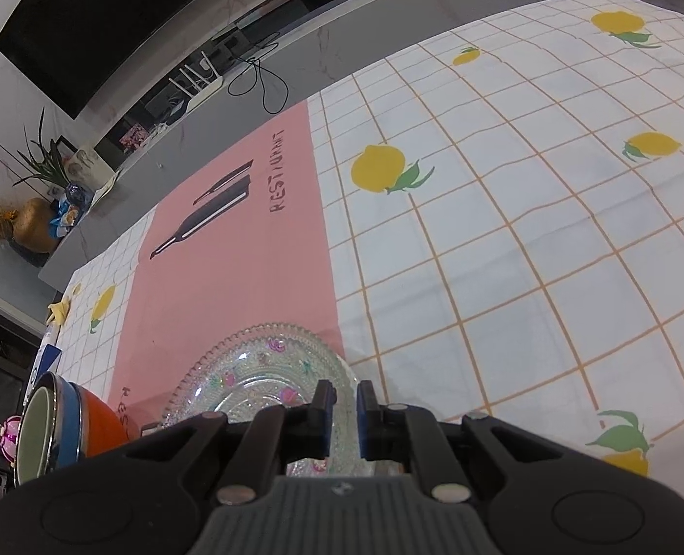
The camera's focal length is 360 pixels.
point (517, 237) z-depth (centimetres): 19.4
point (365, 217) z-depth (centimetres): 26.5
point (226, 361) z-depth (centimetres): 20.6
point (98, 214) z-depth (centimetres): 155.1
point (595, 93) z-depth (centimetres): 21.8
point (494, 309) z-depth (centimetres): 17.9
